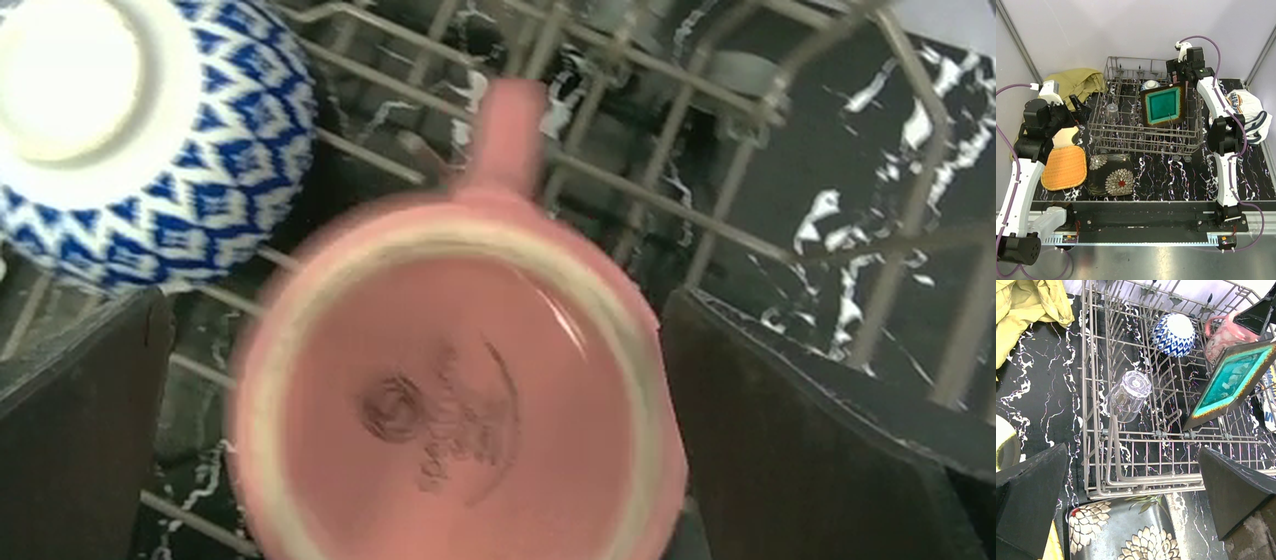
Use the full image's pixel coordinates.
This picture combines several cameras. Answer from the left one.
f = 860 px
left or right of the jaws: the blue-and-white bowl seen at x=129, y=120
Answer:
Easy: left.
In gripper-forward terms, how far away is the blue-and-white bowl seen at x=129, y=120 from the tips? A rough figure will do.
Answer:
Estimated 3 in.
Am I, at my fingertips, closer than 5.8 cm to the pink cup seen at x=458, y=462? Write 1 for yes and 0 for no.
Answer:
1
